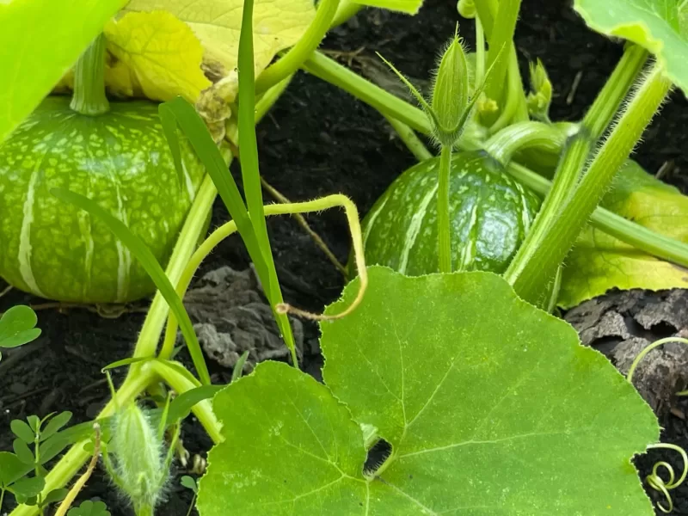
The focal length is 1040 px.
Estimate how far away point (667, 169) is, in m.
0.818
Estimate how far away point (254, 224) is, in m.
0.510
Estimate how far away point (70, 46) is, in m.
0.429
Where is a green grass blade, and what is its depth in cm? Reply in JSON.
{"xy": [149, 269], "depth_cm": 52.1}
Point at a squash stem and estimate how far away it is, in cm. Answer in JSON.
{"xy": [579, 155], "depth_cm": 67.2}
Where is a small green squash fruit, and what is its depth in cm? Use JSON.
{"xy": [471, 217], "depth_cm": 66.3}
